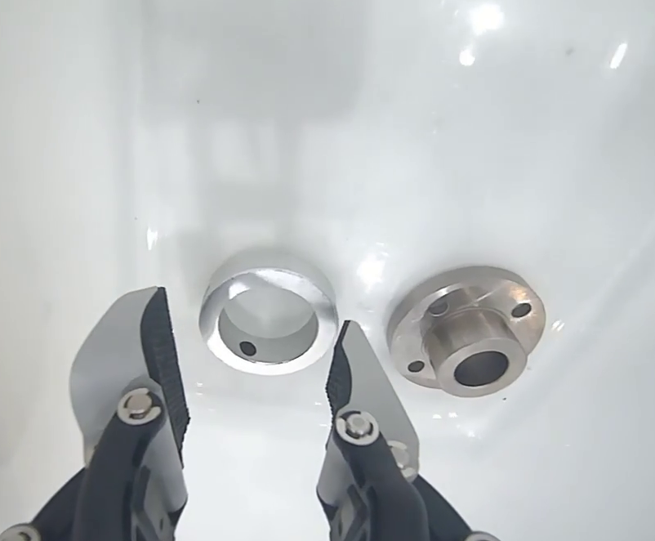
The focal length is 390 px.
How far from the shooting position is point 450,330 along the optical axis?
14.4cm

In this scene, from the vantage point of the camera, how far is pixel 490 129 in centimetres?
12.8

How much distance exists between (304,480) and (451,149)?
0.627 feet

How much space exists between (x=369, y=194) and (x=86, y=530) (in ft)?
0.385

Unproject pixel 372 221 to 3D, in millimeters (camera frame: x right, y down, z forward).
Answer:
(15, -16, 139)

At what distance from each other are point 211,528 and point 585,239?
0.275 metres

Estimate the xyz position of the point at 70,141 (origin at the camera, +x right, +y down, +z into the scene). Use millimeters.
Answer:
(-78, -41, 113)

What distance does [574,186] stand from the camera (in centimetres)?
14.0

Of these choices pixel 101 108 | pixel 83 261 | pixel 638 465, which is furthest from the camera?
pixel 638 465

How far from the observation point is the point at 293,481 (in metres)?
0.220

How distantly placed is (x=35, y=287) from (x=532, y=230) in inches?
7.21

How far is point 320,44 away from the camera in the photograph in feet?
0.365

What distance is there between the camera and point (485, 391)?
0.154m

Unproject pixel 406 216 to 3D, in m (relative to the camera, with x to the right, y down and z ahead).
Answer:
(0.025, -0.017, 0.139)

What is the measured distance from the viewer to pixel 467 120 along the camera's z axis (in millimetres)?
126

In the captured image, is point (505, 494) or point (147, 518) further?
point (505, 494)

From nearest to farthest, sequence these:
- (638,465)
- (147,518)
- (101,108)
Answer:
(147,518), (101,108), (638,465)

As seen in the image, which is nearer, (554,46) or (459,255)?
(554,46)

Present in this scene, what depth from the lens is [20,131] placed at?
10.9 cm

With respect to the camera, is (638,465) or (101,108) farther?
(638,465)

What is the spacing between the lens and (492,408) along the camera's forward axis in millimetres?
197

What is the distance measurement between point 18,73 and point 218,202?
68 mm

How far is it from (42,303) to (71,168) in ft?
0.201
